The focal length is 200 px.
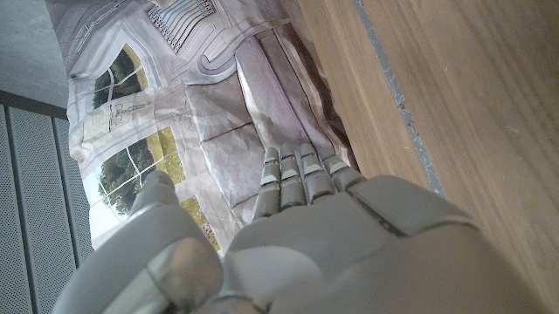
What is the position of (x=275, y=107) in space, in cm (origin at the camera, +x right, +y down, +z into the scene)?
(0.1, -13.3, 52.7)

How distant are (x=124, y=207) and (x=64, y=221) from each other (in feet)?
3.369

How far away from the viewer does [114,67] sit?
0.659 metres

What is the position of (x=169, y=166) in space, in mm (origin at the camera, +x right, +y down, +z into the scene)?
(-266, 11, 491)

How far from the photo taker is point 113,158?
520 mm

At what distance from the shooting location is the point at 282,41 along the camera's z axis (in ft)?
1.718

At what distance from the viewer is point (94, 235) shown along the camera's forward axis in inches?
22.83

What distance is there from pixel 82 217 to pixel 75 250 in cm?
17.5

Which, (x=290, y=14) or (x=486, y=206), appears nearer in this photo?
(x=486, y=206)

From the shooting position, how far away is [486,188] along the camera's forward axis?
167mm

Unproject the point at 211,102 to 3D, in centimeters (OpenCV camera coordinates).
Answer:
(-17.8, -15.3, 55.1)

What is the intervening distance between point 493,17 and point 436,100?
0.073 meters

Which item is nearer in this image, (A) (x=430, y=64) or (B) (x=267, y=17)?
(A) (x=430, y=64)

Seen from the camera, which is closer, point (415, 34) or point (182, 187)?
point (415, 34)

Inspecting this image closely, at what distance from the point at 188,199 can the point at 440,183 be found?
0.486 meters

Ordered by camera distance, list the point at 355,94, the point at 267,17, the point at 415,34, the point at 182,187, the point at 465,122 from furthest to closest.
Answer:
the point at 267,17 → the point at 182,187 → the point at 355,94 → the point at 415,34 → the point at 465,122

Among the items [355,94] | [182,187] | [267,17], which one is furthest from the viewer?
[267,17]

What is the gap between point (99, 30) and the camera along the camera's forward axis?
61.7 centimetres

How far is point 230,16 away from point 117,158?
0.461 meters

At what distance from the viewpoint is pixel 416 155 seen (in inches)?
9.75

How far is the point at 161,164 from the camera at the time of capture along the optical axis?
1.624 ft

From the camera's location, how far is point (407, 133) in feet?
0.827

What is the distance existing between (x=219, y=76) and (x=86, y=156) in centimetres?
42.7
